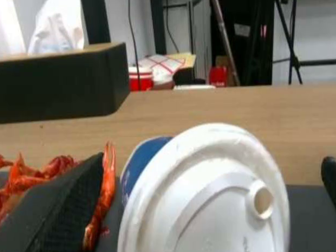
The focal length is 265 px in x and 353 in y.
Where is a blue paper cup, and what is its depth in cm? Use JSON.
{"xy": [203, 231], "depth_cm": 12.1}
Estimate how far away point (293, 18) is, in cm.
205.4
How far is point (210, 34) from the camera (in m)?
2.367
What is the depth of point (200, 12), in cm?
178.4
